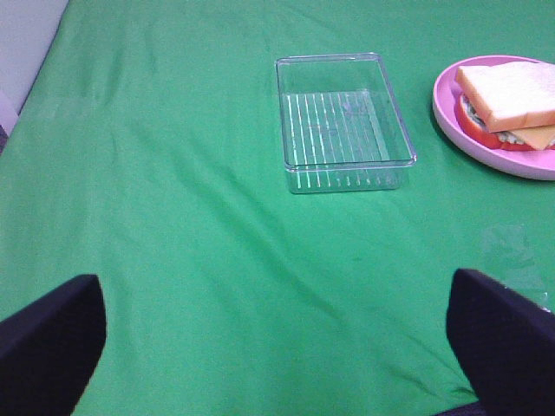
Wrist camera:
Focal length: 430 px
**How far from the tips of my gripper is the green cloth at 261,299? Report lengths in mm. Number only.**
272

